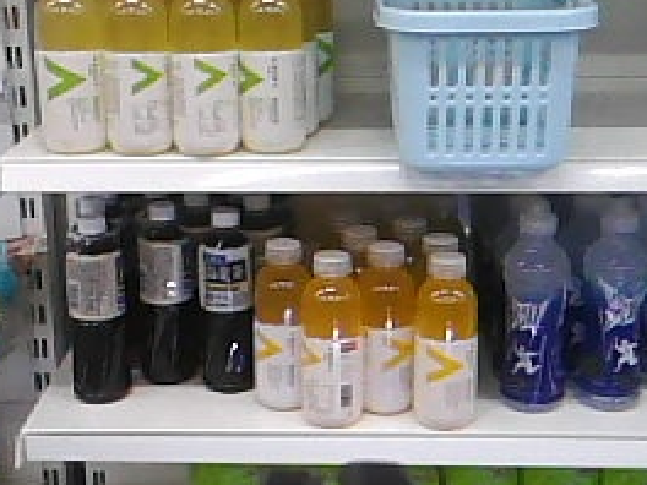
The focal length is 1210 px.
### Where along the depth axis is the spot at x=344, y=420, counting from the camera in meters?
1.26

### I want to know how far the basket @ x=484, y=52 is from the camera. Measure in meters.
1.07

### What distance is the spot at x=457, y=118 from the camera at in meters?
1.09

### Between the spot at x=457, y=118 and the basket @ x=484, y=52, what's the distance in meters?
0.07

